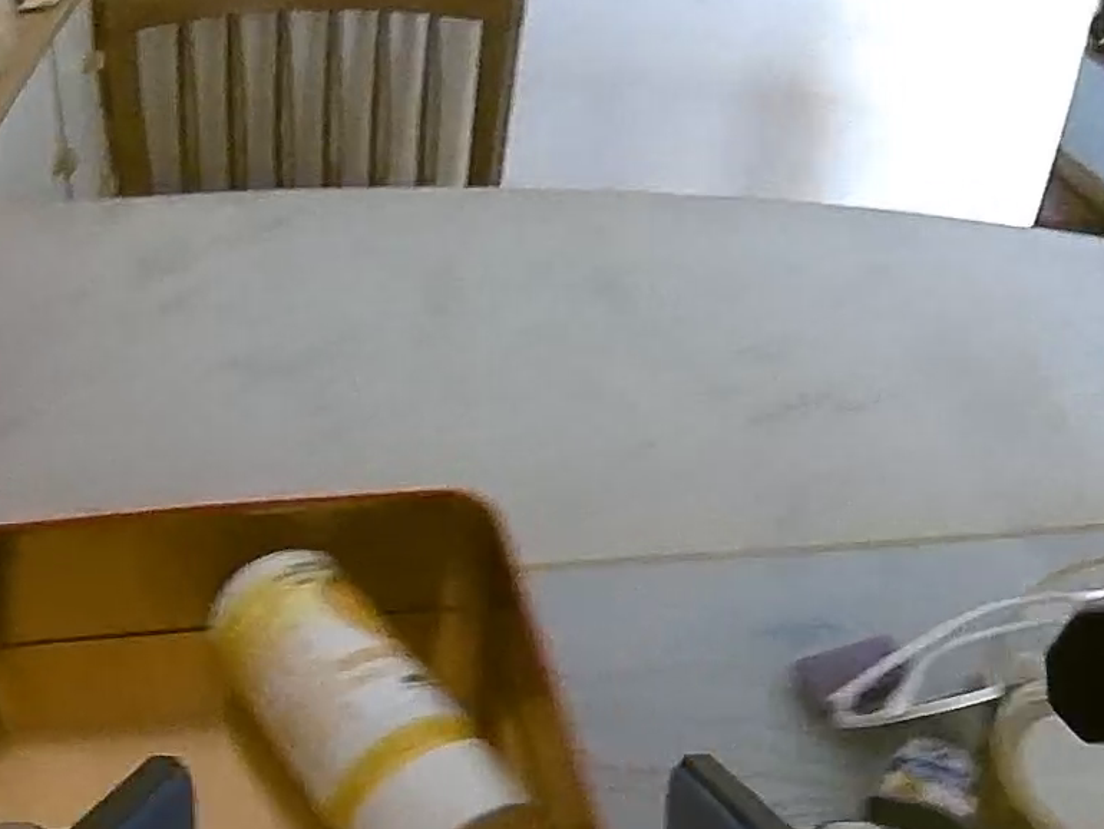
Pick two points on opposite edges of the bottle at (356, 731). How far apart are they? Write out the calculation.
Physical size ≈ 4.5 cm
Endpoints: (296, 778), (430, 675)
Apparent size = √((430 − 296)² + (778 − 675)²) = 169 px
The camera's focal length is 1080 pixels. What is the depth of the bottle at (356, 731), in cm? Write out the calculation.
Depth = focal length × physical size / apparent size = 1080 × 4.5 / 169 = 28.8 cm
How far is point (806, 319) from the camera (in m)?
0.525
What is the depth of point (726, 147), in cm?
127.0
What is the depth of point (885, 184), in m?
1.327
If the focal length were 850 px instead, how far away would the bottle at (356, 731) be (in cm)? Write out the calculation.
Depth = focal length × physical size / apparent size = 850 × 4.5 / 169 = 22.6 cm
